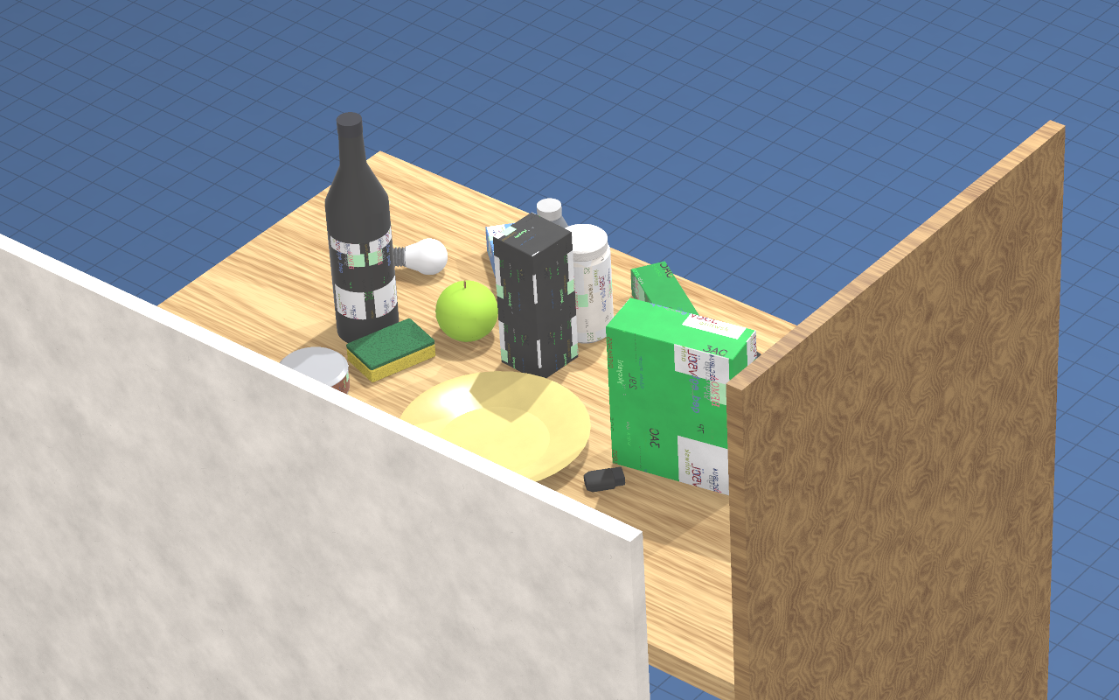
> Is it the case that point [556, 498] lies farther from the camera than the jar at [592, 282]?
No.
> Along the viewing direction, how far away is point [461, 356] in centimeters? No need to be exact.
488 cm.
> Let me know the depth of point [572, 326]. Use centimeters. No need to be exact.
484 cm.
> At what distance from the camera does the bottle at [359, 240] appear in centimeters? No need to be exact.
482 cm.
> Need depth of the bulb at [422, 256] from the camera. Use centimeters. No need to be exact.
499 cm.
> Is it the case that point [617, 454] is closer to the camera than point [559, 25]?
Yes.
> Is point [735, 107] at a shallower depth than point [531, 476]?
No.
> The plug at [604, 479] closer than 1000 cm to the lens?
Yes.
